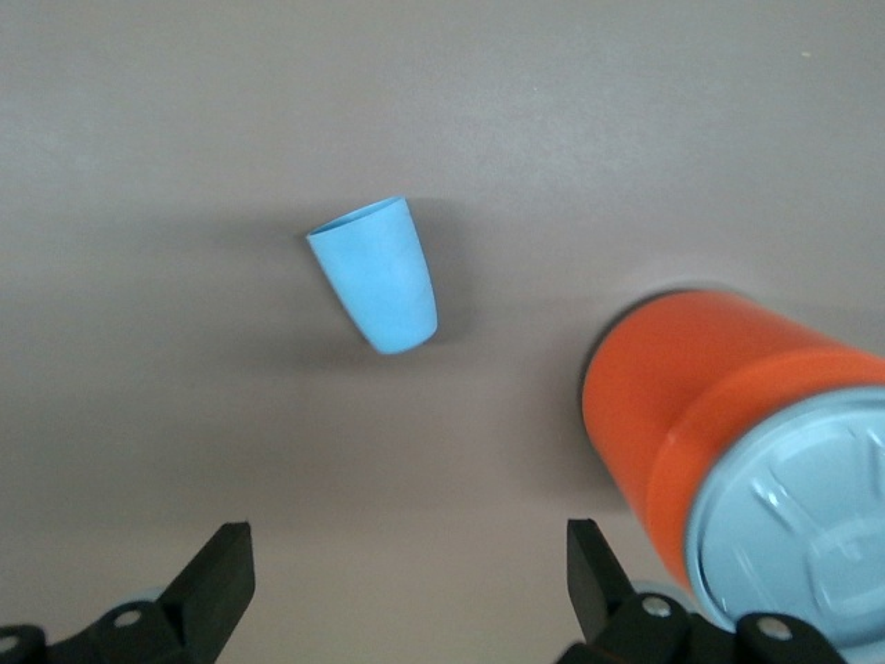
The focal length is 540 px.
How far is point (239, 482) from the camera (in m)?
0.50
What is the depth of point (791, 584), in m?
0.28
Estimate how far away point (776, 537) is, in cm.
27.3
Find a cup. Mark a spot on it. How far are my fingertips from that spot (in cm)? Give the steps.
Where the fingertips would meet: pixel (410, 529), depth ≈ 16.4 cm
Cup: pixel (369, 255), depth ≈ 37.3 cm
Forward = object depth - fingertip depth = 37.3 - 16.4 = 20.9 cm
Right of the fingertips ≈ -4.2 cm
Down from the fingertips ≈ -11.5 cm
Straight-line distance = √(forward² + right² + down²) = √(20.9² + (-4.2)² + (-11.5)²) = 24.2 cm
